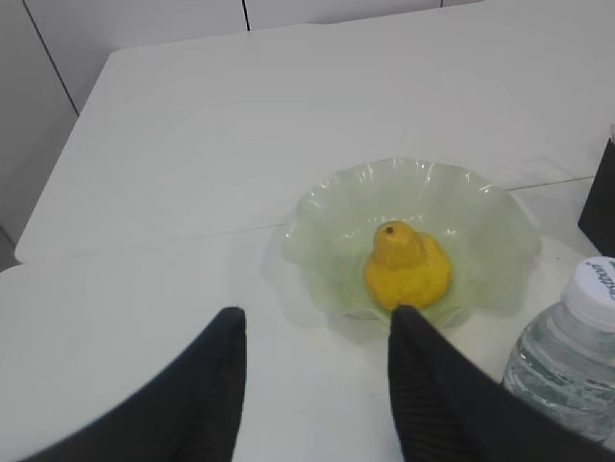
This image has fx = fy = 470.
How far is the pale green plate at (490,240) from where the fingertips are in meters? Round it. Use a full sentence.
The distance separating the pale green plate from the fingertips is 0.36 meters.
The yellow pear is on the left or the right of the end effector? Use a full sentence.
To reach the yellow pear, the hand has to go right.
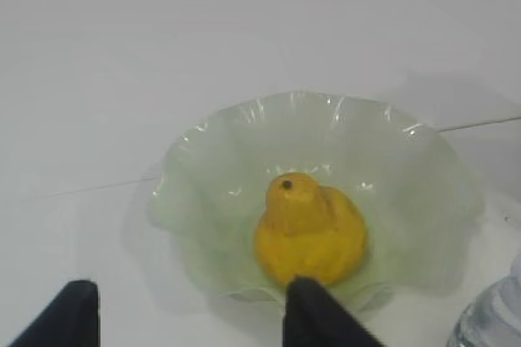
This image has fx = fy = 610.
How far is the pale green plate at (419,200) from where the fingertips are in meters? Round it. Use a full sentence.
The distance separating the pale green plate from the fingertips is 0.36 meters.
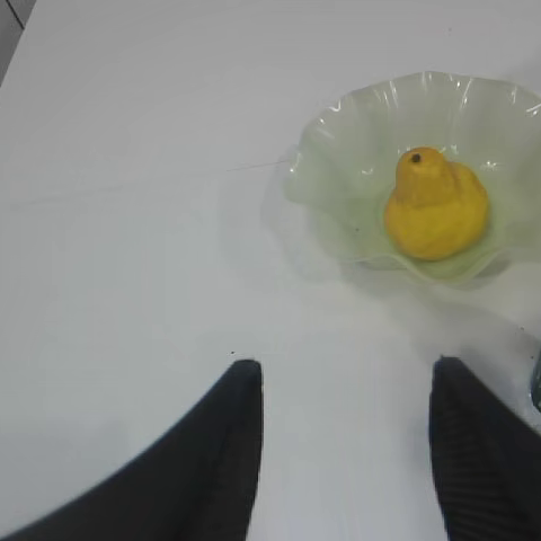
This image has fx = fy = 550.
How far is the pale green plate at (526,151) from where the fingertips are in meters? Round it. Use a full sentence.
The distance separating the pale green plate from the fingertips is 0.37 meters.
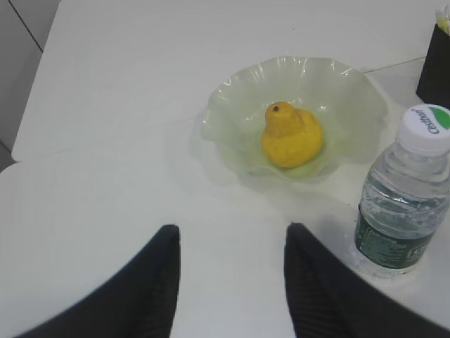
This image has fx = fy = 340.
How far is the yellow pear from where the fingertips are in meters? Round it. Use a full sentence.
The distance separating the yellow pear from the fingertips is 0.29 meters.
